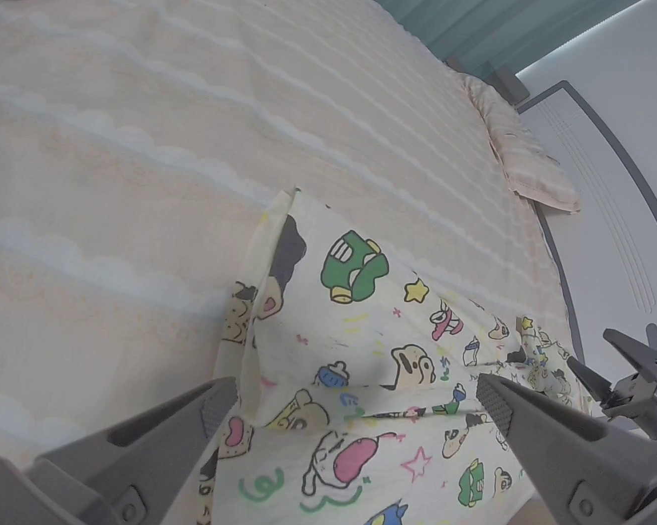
Which sits further from the lens, the surface at <481, 215> or the surface at <385, 450>?
the surface at <481, 215>
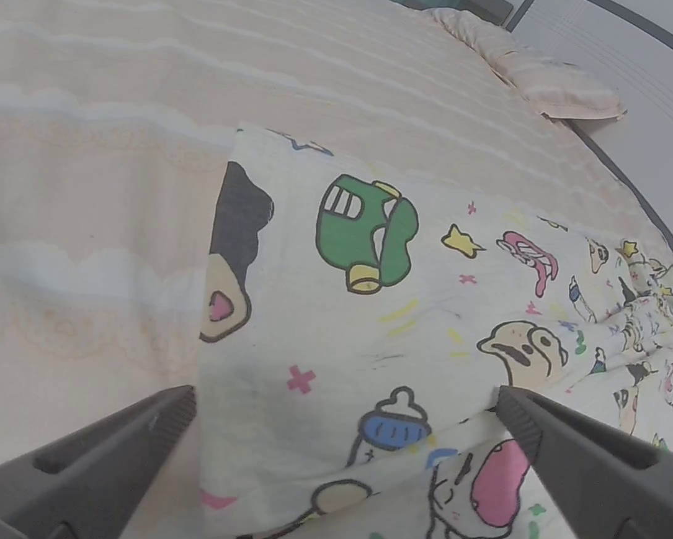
Which sits further from the lens, the surface at <120, 72> or the surface at <425, 143>?
the surface at <425, 143>
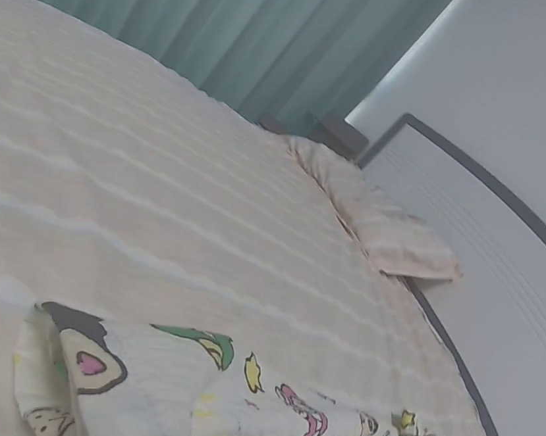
Which sits further from the lens, the surface at <19, 8> or the surface at <334, 81>?
the surface at <334, 81>
